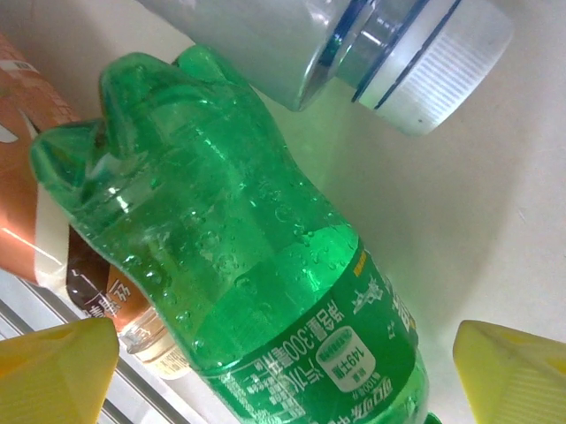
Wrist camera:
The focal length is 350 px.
Prompt: Would the left-right distance between the green bottle at column 183, row 185 and the cap at column 453, row 43 start shrinking if the green bottle at column 183, row 185 rolled toward the left of the picture?
Response: no

Prompt: For a vector drawn from the green bottle at column 183, row 185 to the cap at column 453, row 43 in image coordinates, does its horizontal component point left or right?
Response: right

